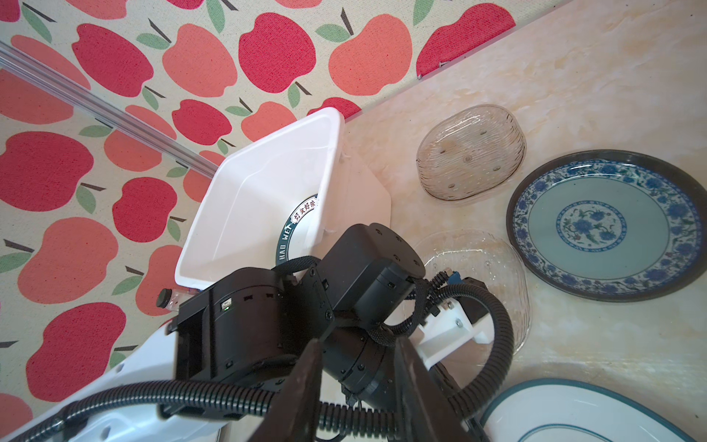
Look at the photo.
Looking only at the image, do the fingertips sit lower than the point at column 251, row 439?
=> No.
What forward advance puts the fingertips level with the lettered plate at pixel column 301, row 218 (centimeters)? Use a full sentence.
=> Looking down the gripper's axis, the fingertips are behind the lettered plate at pixel column 301, row 218 by 39.7 cm.
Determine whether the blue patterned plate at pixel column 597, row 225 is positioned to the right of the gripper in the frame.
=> yes
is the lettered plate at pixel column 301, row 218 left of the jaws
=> yes
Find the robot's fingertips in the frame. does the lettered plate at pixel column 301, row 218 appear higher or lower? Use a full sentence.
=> In the frame, the lettered plate at pixel column 301, row 218 appears higher than the robot's fingertips.
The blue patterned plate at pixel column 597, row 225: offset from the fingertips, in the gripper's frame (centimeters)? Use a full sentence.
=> Measured from the fingertips in the tool frame, the blue patterned plate at pixel column 597, row 225 lies 24.9 cm to the right, 3.6 cm down and 16.3 cm forward.
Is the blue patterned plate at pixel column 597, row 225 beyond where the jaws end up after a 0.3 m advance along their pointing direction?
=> no
